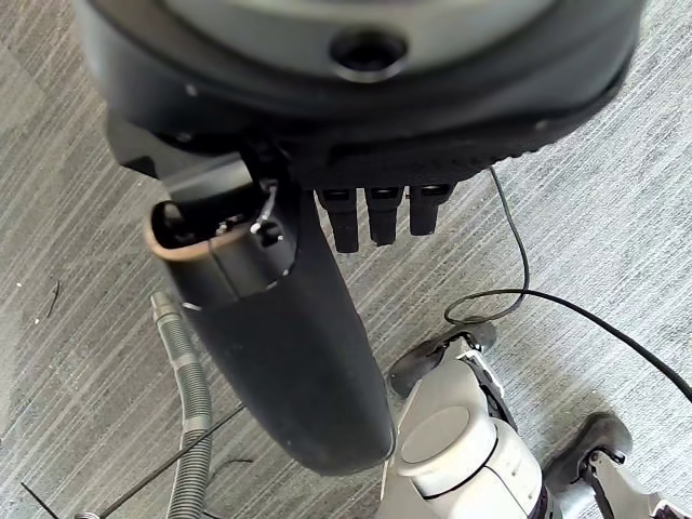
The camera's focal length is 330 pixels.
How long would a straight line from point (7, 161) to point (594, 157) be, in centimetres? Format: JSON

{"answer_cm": 127.0}

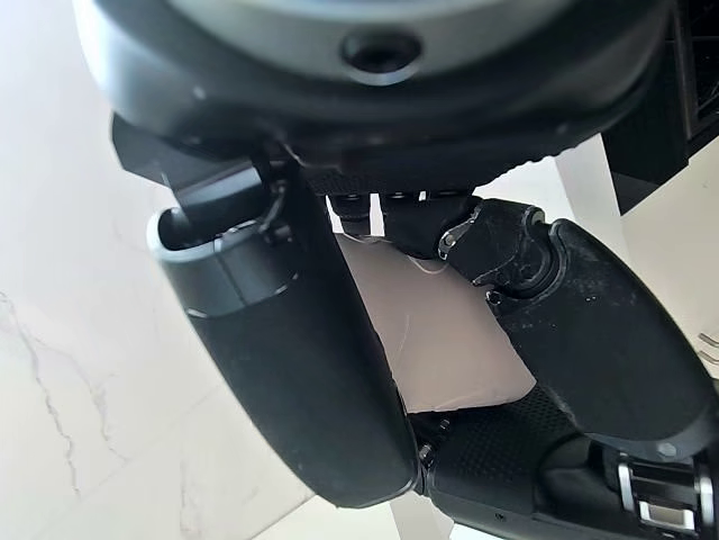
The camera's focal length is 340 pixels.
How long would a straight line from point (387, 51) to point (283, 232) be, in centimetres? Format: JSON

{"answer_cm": 3.4}

